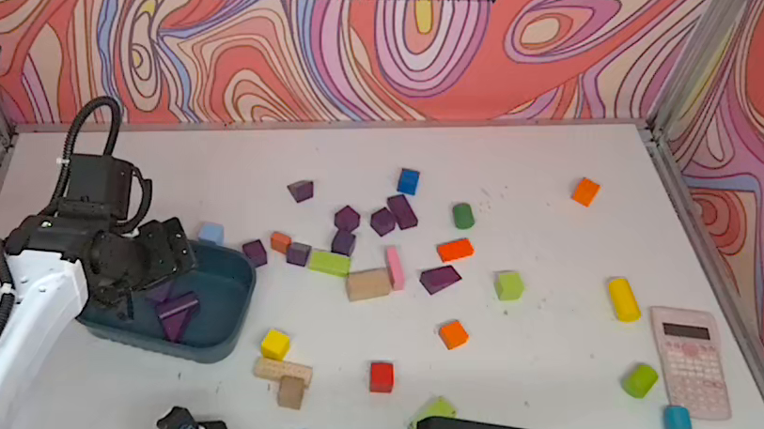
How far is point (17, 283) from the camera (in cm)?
54.5
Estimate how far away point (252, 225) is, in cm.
108.7
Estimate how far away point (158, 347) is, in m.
0.921
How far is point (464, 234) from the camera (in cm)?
107.0
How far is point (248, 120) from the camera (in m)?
1.261
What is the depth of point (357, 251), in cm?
106.3
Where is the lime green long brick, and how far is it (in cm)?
(333, 263), 104.3 cm
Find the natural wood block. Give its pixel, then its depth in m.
(362, 285), 1.010 m
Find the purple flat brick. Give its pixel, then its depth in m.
(434, 280), 1.018 m
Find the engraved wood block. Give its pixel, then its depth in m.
(270, 369), 0.922 m
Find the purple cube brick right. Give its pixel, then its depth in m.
(404, 214), 1.096 m
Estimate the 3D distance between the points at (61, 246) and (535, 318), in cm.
68.9
